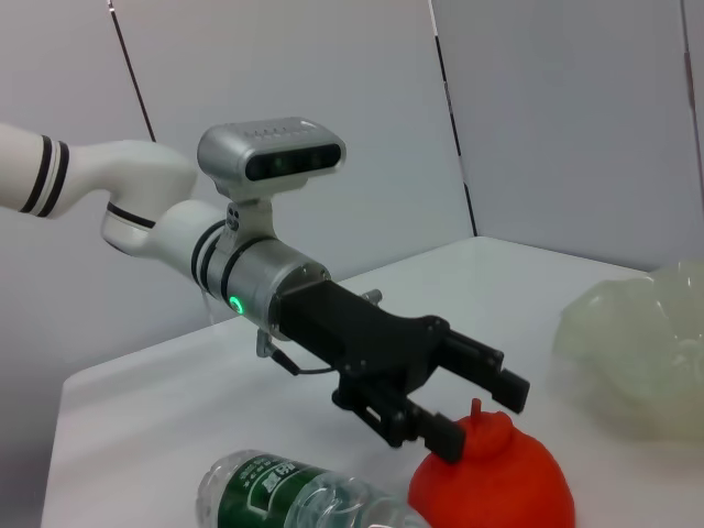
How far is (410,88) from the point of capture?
90.8 cm

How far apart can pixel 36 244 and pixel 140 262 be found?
4.61 inches

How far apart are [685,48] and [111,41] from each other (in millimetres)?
598

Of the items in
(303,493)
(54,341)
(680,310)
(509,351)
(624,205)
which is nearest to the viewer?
(303,493)

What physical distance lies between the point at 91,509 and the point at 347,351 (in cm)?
26.2

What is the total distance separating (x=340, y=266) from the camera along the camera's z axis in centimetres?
93.1

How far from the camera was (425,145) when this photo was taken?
0.935 m

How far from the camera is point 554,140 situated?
2.511ft

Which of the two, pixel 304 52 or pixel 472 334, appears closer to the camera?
pixel 472 334

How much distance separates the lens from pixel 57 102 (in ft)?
2.501

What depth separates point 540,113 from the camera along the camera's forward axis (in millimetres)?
774

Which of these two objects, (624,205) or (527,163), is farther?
(527,163)

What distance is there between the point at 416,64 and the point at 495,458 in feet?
2.186

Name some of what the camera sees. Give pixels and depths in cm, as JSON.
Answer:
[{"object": "orange", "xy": [494, 483], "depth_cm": 34.2}]

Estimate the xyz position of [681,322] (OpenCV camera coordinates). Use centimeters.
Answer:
(24.2, 4.3, 50.6)

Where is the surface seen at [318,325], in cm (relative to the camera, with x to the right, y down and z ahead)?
(-2.5, 3.6, 39.9)

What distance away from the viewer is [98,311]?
83.3 cm

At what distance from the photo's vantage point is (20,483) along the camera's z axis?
836 millimetres
